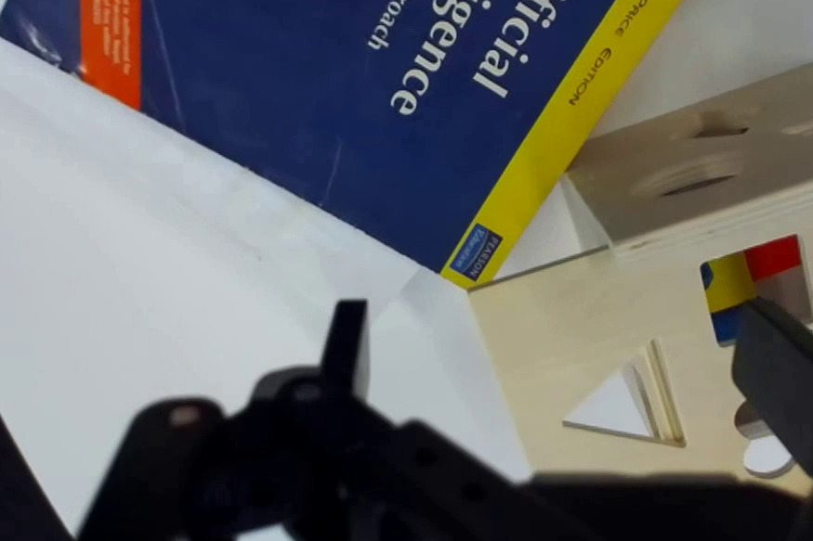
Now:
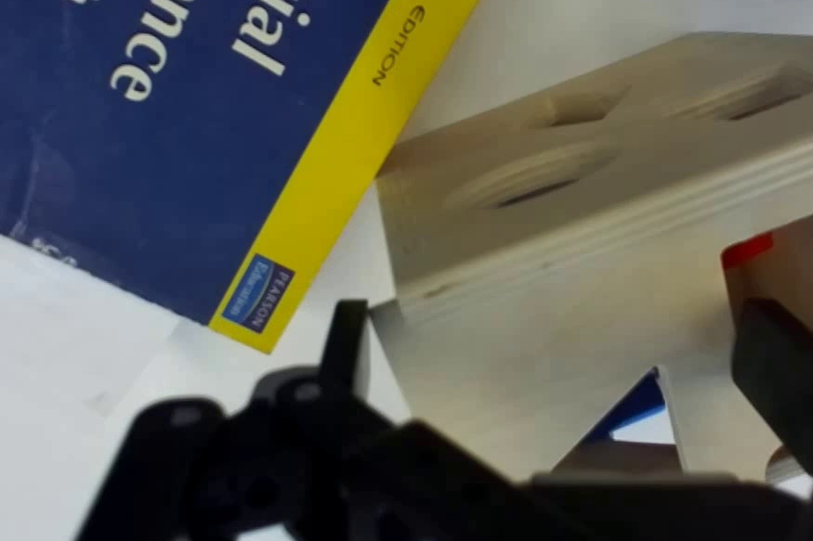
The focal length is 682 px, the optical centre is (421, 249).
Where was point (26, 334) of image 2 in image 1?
[314, 273]
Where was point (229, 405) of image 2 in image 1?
[430, 338]
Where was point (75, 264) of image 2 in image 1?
[356, 225]
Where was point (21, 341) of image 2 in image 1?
[311, 278]
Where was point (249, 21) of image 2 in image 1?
[486, 60]
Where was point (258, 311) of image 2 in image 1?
[475, 264]
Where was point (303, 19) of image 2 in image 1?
[523, 58]
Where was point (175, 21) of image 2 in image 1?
[436, 60]
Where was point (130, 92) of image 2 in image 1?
[402, 108]
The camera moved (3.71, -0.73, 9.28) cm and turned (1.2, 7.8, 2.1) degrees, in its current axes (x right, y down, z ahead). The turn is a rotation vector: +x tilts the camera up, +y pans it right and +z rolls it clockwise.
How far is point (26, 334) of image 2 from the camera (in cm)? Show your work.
In image 1: (314, 273)
Lens distortion: small
With the camera's turn undone = (314, 273) rotated by (-1.2, -7.8, -2.1) degrees = (217, 294)
Disparity in x = 217 − 26 = 191 px
Pixels from centre = 217 − 421 = -204 px
Depth = (focal length × move right − pixels from centre × move ahead) ÷ disparity = (682 × 3.71 − (-204) × 9.28) ÷ 191 = (2530.22 − (-1893.12)) ÷ 191 = 4423.34 ÷ 191 = 23.2 cm
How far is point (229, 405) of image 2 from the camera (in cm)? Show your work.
In image 1: (430, 338)
Lens distortion: small
With the camera's turn undone = (430, 338) rotated by (-1.2, -7.8, -2.1) degrees = (340, 355)
Disparity in x = 340 − 229 = 111 px
Pixels from centre = 340 − 421 = -81 px
Depth = (focal length × move right − pixels from centre × move ahead) ÷ disparity = (682 × 3.71 − (-81) × 9.28) ÷ 111 = (2530.22 − (-751.68)) ÷ 111 = 3281.9 ÷ 111 = 29.6 cm
